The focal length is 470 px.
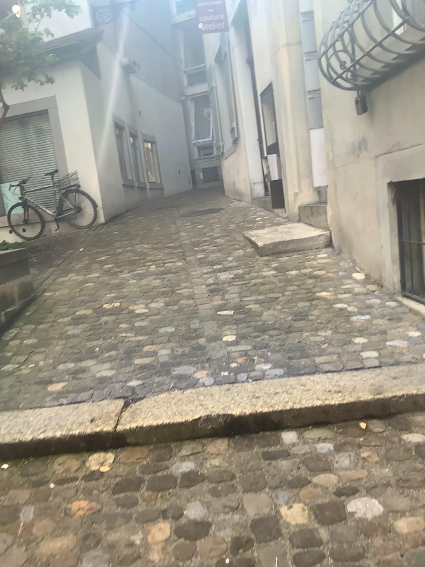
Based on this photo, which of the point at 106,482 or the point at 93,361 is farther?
the point at 93,361

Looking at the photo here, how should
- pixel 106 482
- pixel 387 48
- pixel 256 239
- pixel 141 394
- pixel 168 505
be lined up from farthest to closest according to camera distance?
pixel 256 239, pixel 387 48, pixel 141 394, pixel 106 482, pixel 168 505

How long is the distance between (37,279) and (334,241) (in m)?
2.72

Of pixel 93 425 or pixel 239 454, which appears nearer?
pixel 239 454

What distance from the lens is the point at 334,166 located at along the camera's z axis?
386 centimetres

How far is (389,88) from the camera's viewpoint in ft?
9.05

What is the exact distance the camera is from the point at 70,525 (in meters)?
1.63

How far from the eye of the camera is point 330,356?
242 centimetres

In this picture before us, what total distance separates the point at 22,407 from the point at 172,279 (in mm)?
1829

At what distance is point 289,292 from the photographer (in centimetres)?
332

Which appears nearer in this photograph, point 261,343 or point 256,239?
point 261,343

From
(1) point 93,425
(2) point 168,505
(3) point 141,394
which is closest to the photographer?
(2) point 168,505

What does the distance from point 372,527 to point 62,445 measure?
1.28m

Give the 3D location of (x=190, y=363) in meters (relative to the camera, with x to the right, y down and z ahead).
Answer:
(-0.11, 0.46, 2.52)

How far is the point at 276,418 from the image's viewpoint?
2010mm

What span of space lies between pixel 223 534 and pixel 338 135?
9.87 feet

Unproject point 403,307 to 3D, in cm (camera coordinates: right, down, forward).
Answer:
(116, 19, 285)

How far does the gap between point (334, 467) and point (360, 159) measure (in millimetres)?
2239

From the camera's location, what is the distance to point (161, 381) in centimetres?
237

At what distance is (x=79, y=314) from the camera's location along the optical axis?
3.37 meters

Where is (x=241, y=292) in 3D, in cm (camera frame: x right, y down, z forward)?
(22, 11, 343)

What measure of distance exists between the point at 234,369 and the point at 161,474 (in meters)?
0.72

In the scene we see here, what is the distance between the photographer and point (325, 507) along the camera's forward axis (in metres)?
1.60
